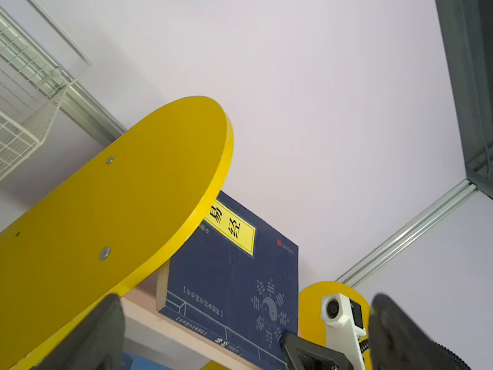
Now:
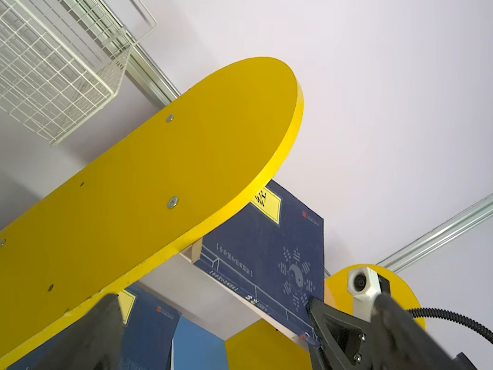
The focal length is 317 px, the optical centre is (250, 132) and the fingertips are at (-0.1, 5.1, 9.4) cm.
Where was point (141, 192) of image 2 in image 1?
[75, 242]
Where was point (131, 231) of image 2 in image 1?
[63, 287]
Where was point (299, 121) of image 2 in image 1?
[229, 159]
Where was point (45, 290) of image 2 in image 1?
out of view
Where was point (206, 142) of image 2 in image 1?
[141, 185]
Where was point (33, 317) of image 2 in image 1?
out of view
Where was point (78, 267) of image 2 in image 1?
[6, 329]
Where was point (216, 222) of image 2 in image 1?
[148, 271]
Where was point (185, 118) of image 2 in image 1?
[123, 161]
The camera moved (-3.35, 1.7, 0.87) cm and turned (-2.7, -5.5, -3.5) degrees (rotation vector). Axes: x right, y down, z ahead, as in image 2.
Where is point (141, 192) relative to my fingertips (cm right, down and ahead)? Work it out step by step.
In image 1: (75, 242)
Lens distortion: small
With the camera's turn undone = (75, 242) rotated by (2.7, 5.5, 3.5) degrees = (109, 212)
Shift in x = 109 - 141 = -32 px
Pixels from centre = 109 - 250 = -141 px
Depth = (focal length * move right - pixels from centre * move ahead) / shift = (317 * (-3.35) - (-141) * 0.87) / (-32) = (-1061.95 - (-122.67)) / (-32) = -939.28 / (-32) = 29.4 cm
Right of the camera ≈ -10.1 cm
Down from the camera ≈ 5.2 cm
Offset = (right, down, depth) - fingertips = (-10.1, 5.2, 29.4) - (-0.1, 5.1, 9.4) = (-10.0, 0.1, 20.0) cm
If I closed now, would that point be between the fingertips? no
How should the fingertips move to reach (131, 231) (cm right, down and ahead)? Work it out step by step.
In image 1: (63, 287)
Lens distortion: small
With the camera's turn undone = (63, 287) rotated by (2.7, 5.5, 3.5) degrees = (97, 252)
Shift in x = 97 - 131 = -34 px
Pixels from centre = 97 - 250 = -153 px
Depth = (focal length * move right - pixels from centre * move ahead) / shift = (317 * (-3.35) - (-153) * 0.87) / (-34) = (-1061.95 - (-133.11)) / (-34) = -928.84 / (-34) = 27.3 cm
Right of the camera ≈ -10.3 cm
Down from the camera ≈ 8.0 cm
Offset = (right, down, depth) - fingertips = (-10.3, 8.0, 27.3) - (-0.1, 5.1, 9.4) = (-10.2, 2.9, 17.9) cm
If I closed now, would that point be between the fingertips? no
